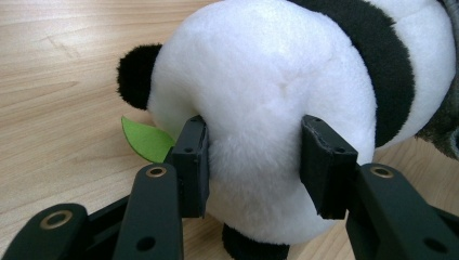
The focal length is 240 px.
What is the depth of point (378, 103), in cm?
12.5
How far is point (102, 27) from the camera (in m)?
0.206
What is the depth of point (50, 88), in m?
0.159
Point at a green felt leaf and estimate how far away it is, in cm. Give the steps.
Position in the image: (146, 142)
Edges: (135, 150), (151, 126)
Span in pixels = √((151 - 135)² + (150 - 126)²) = 29 px
Actual span ≈ 1.9 cm
Depth = focal length · actual span / span in pixels = 240 · 1.9 / 29 = 15.7 cm
